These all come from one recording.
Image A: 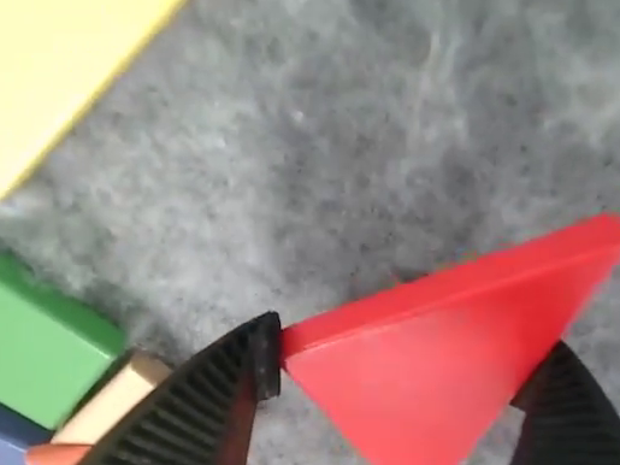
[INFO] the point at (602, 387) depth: 135 mm
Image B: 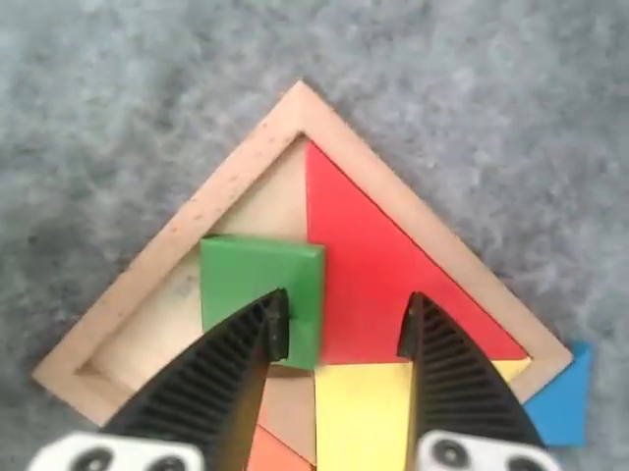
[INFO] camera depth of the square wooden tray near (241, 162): 127 mm
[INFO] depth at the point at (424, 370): 95 mm
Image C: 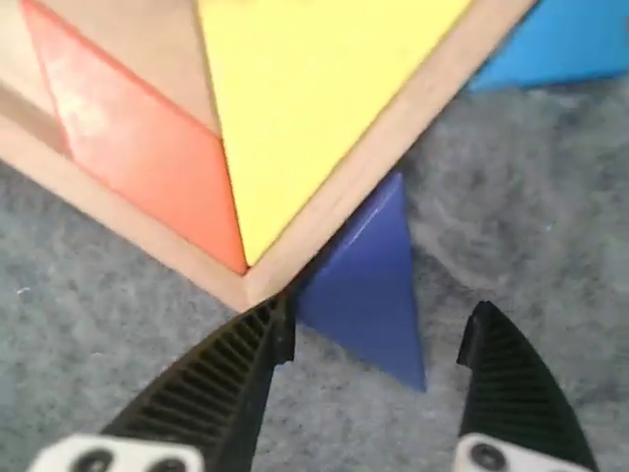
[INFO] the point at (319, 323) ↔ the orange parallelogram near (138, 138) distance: 66 mm
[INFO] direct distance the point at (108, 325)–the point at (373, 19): 108 mm
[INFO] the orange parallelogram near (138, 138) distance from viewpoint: 102 mm
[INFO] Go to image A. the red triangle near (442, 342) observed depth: 103 mm
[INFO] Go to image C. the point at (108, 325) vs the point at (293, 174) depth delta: 25 mm
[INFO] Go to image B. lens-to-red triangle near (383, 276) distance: 133 mm
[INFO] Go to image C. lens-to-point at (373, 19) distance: 93 mm
